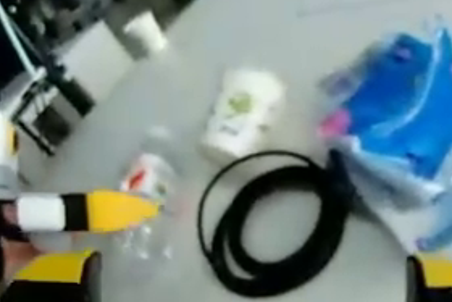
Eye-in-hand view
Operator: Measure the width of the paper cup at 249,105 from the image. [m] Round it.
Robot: 0.05 meters or so.
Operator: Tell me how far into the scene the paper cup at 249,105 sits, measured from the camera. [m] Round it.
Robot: Depth: 0.29 meters.
